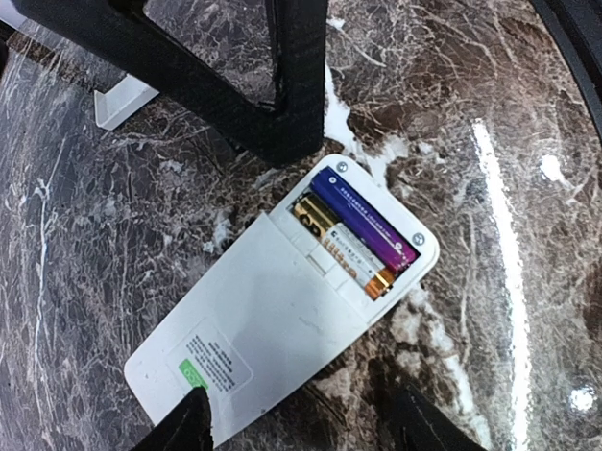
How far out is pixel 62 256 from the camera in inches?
6.99

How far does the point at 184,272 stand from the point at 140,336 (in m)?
0.044

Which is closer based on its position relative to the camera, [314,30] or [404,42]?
[314,30]

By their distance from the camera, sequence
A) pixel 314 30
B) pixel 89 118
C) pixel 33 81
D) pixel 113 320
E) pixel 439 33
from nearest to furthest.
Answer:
pixel 314 30
pixel 439 33
pixel 113 320
pixel 89 118
pixel 33 81

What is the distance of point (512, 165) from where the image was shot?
0.347 ft

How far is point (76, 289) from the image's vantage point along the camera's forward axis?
6.61 inches

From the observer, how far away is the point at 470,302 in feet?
0.341

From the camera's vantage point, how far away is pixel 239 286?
11.5 centimetres

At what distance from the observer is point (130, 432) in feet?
0.460

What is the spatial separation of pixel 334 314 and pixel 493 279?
0.058 metres

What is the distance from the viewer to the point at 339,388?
113 millimetres

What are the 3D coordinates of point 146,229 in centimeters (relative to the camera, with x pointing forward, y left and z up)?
(15.5, 7.8, -0.2)

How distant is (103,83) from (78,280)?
140mm

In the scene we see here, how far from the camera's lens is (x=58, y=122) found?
210mm

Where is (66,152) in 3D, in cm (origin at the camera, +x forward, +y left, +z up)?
(19.6, 17.2, 5.5)

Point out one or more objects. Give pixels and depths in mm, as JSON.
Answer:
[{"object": "white remote control", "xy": [275, 321], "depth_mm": 108}]

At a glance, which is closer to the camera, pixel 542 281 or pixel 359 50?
pixel 542 281

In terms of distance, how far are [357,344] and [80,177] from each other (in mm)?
196
